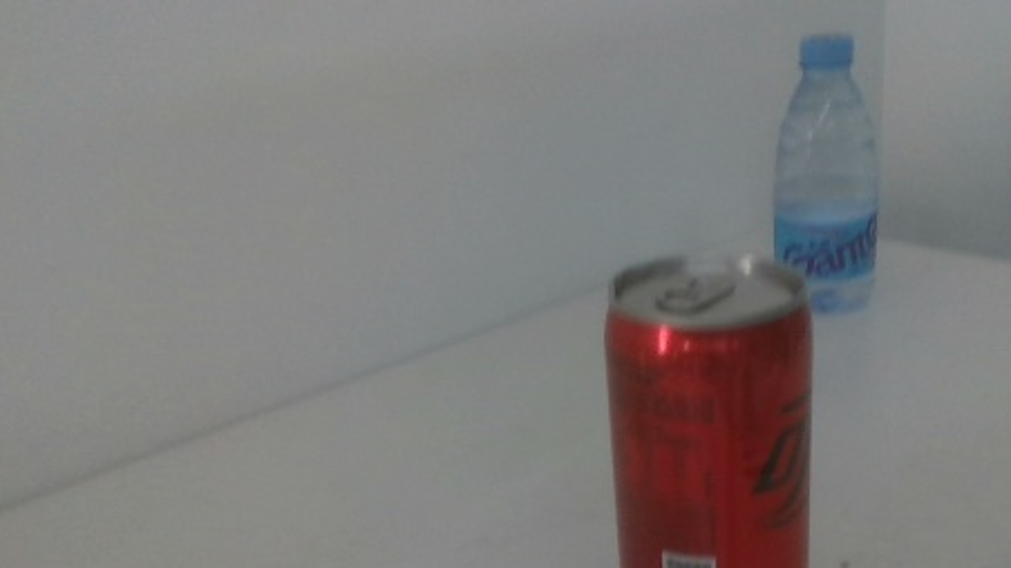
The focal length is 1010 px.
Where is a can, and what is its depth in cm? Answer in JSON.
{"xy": [707, 320], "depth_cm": 24.3}
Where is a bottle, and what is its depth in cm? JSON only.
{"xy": [826, 166], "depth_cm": 60.6}
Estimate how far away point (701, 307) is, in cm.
25.1
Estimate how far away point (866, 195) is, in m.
0.62
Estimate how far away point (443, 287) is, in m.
0.67
